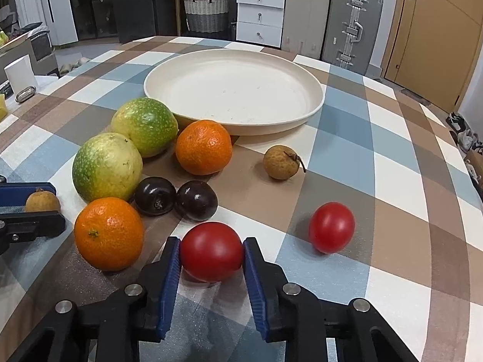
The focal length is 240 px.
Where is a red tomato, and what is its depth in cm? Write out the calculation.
Position in the image: (212, 251)
Edges: (211, 221), (211, 283)
Apparent size = 283 - 221 = 62 px
Real size ≈ 3.1 cm
Depth = focal length · real size / apparent size = 240 · 3.1 / 62 = 12.0 cm
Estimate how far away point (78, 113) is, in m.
0.257
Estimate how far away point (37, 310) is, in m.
0.109
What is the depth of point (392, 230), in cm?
14.4
